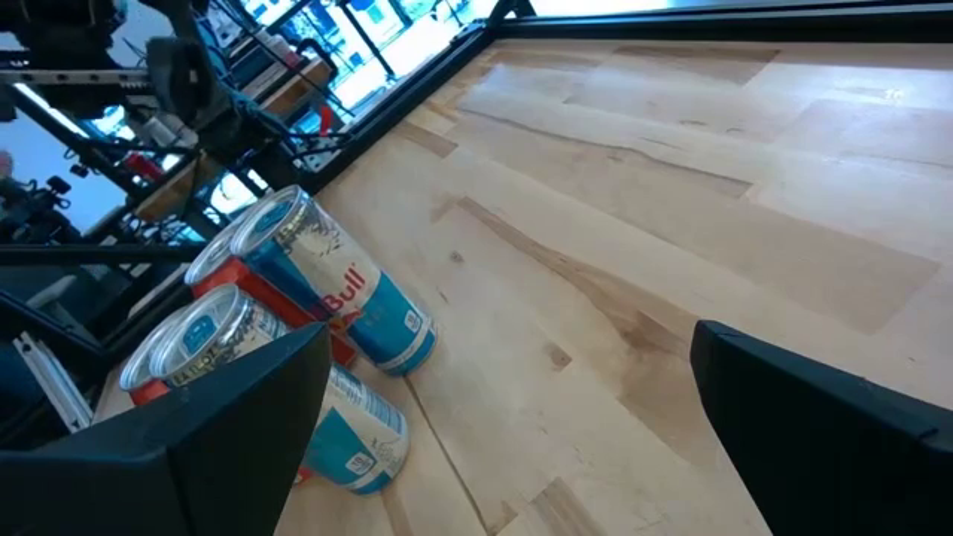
Would the NumPy slice img[:, :img.shape[1] // 2] include the silver-and-blue drink can at [292, 243]? Format: JSON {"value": "yes"}
If the silver-and-blue drink can at [292, 243] swapped spots with whatever lies at the centre of the frame, would the centre item head right or left? Format: JSON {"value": "left"}
